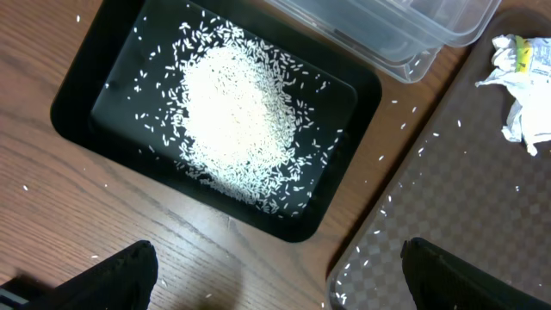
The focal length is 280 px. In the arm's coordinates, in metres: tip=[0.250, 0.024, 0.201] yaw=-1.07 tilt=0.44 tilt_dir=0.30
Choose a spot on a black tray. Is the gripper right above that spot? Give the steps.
Black tray: pixel (95, 121)
Going straight down, the gripper lands at: (258, 182)
Error right in the image ≈ -0.170 m
Error up in the image ≈ 0.062 m
Image right, in the arm's axes = (cos(yaw), sin(yaw)) = (cos(-1.07), sin(-1.07)) = (0.480, -0.877)
Image up, in the arm's axes = (-sin(yaw), cos(yaw)) = (0.877, 0.480)
Move = error right × image right + error up × image up = -0.170 × (0.480, -0.877) + 0.062 × (0.877, 0.480) = (-0.027, 0.179) m
Goal = tip + move = (0.250, 0.024) + (-0.027, 0.179) = (0.223, 0.203) m
Length of the move = √((-0.027)² + 0.179²) = 0.181 m
Lined up (within 0.02 m)? 0.181 ≥ 0.02, so no
